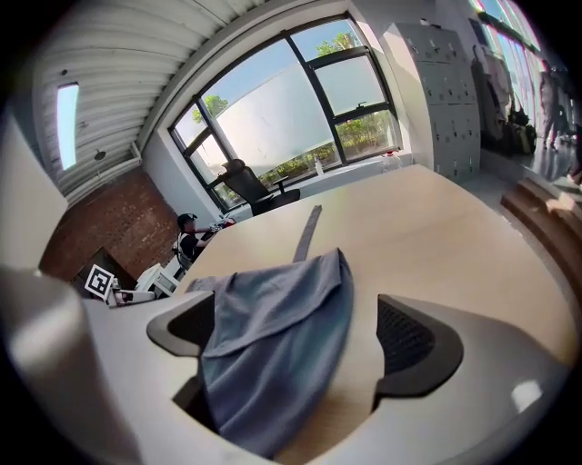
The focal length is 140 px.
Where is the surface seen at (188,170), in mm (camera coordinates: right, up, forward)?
(-2054, 1154, 2129)

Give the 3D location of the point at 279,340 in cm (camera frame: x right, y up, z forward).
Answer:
(-2.3, -15.9, 16.6)

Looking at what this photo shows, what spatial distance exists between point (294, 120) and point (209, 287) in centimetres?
216.3

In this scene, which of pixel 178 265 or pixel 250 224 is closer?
pixel 250 224

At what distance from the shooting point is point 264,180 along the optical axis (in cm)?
229.2

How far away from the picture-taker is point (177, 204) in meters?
2.48

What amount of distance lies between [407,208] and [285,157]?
2100mm

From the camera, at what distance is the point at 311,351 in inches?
5.71

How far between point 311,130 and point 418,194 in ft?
6.39

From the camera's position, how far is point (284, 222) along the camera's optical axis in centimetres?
46.0

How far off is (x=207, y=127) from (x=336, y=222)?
2.68 m

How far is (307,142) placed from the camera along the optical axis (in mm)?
1806

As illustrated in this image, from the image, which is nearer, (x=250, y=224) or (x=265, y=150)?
(x=250, y=224)

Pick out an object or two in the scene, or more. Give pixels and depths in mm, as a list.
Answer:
- cloth (274, 319): 187 mm

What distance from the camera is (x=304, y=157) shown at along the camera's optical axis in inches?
77.49

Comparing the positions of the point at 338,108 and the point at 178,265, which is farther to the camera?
the point at 178,265

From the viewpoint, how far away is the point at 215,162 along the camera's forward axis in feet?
7.03

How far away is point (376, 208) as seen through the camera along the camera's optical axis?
0.31 metres
